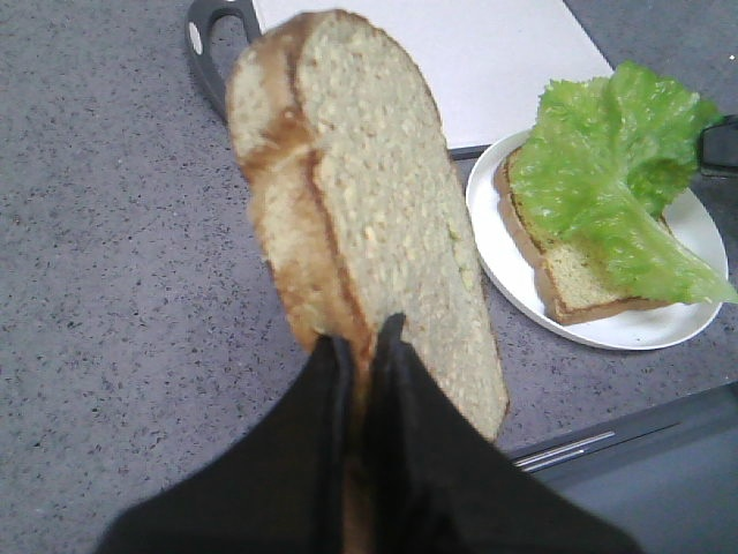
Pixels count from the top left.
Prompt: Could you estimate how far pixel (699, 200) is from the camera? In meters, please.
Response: 0.413 meters.

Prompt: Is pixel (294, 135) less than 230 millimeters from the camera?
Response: Yes.

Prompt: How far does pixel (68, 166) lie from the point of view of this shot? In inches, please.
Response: 14.6 inches.

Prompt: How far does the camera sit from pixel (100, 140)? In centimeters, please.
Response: 38.6 centimeters.

